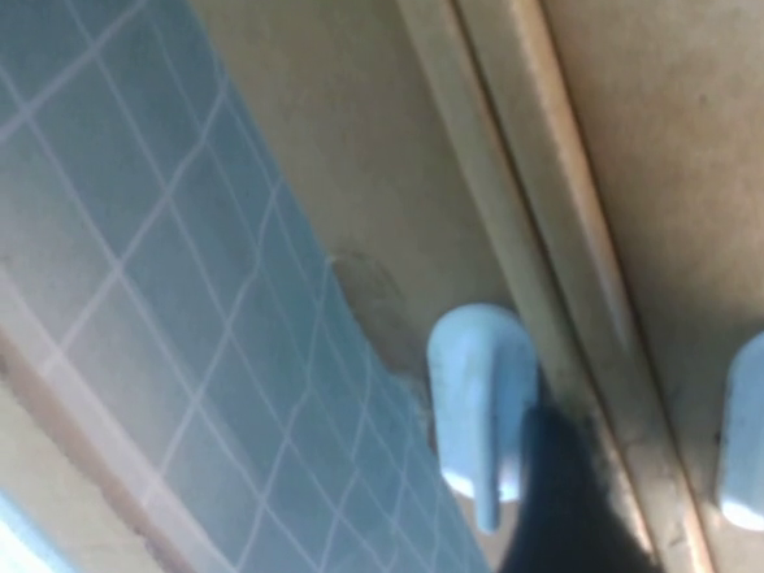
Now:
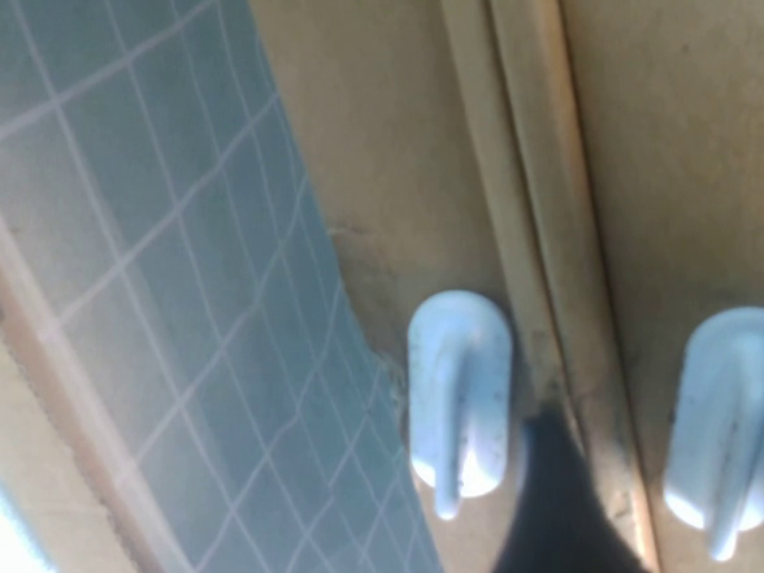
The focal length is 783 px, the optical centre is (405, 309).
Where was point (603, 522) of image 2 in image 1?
on the gripper
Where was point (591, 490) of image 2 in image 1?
on the gripper
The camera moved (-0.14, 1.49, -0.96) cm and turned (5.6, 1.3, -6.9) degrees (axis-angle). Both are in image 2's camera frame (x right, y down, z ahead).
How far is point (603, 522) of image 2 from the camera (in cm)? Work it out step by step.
Same point in image 1: it moves with the camera, so can't triangulate
Depth by eye ~ 7.8 cm
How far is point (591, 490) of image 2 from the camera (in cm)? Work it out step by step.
Same point in image 1: it moves with the camera, so can't triangulate
Depth by eye ~ 8.5 cm
